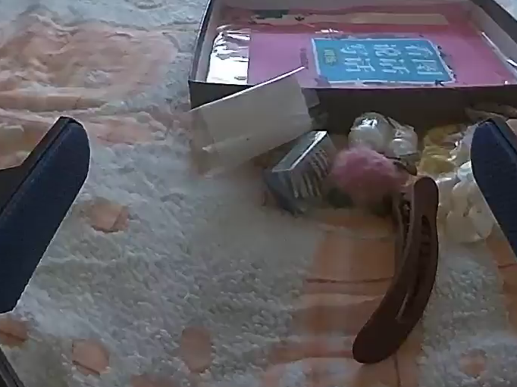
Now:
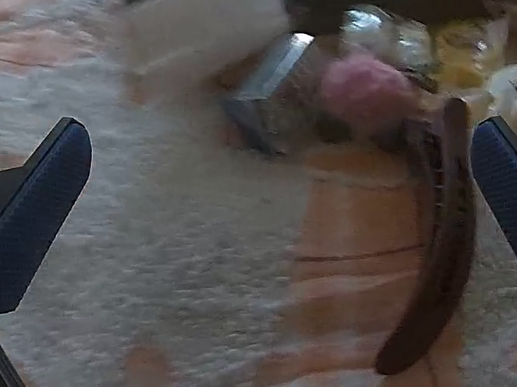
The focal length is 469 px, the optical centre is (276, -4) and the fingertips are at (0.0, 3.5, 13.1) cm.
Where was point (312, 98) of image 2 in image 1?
[325, 175]
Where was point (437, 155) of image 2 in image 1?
[407, 214]
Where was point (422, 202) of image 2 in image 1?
[397, 250]
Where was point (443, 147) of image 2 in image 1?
[412, 208]
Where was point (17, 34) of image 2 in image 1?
[103, 118]
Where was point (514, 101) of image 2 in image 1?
[472, 184]
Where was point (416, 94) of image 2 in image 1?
[401, 175]
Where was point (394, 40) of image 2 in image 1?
[390, 138]
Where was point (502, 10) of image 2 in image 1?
[480, 117]
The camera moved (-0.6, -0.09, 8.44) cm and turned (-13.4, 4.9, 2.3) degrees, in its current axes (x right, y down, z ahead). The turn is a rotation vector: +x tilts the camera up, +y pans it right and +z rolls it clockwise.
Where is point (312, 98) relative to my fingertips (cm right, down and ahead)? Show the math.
In image 1: (325, 175)
Lens distortion: too large to triangulate
Depth by eye ≈ 18.2 cm
Right of the camera = (x − centre x) × depth / focal length = (312 − 276) × 18.2 / 469 = 1.4 cm
Down from the camera = (y − centre y) × depth / focal length = (98 − (-4)) × 18.2 / 469 = 4.0 cm
From the fingertips = (right, down, depth) − fingertips = (1.4, 4.0, 18.2) − (0.0, 3.5, 13.1) = (1.4, 0.5, 5.1) cm
Is that point where the fingertips would close? no
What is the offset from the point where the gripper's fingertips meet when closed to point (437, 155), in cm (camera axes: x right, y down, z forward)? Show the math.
In image 1: (407, 214)
Lens distortion: too large to triangulate
Depth by eye ≈ 15.5 cm
Right of the camera ≈ 5.8 cm
Down from the camera ≈ 5.8 cm
From the fingertips = (right, down, depth) − fingertips = (5.8, 5.8, 15.5) − (0.0, 3.5, 13.1) = (5.8, 2.3, 2.4) cm
Is that point where the fingertips would close? no
